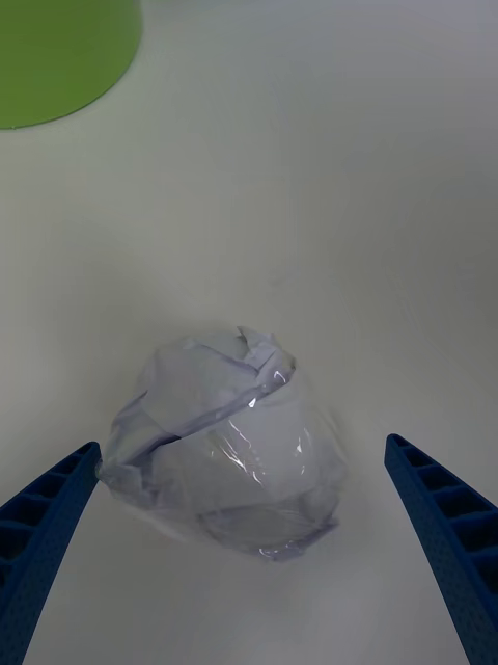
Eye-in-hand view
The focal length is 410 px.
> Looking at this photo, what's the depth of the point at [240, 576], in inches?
6.5
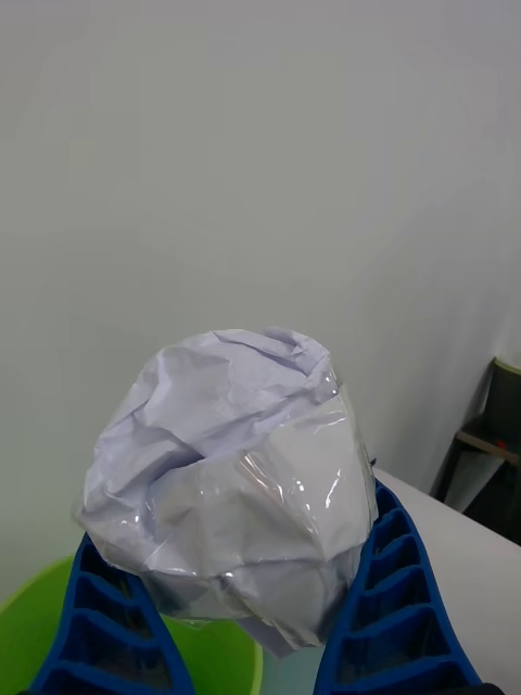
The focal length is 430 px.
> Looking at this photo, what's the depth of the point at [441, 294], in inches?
35.8
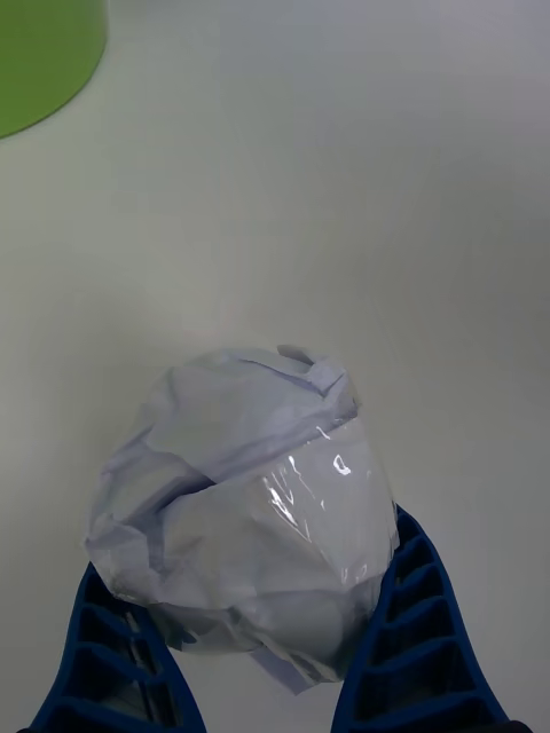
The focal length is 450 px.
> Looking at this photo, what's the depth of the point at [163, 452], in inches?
3.8
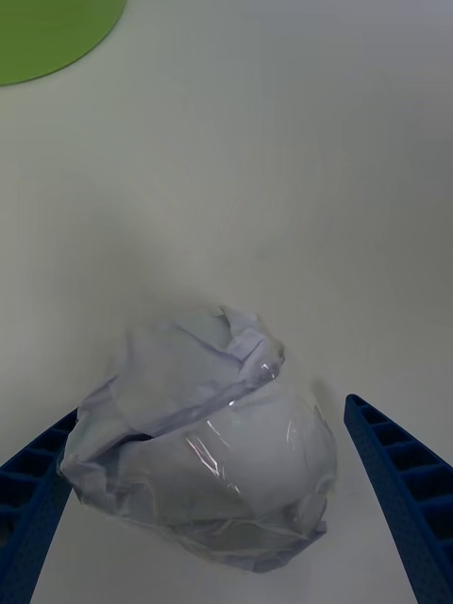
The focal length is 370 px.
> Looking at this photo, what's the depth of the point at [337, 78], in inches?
8.1
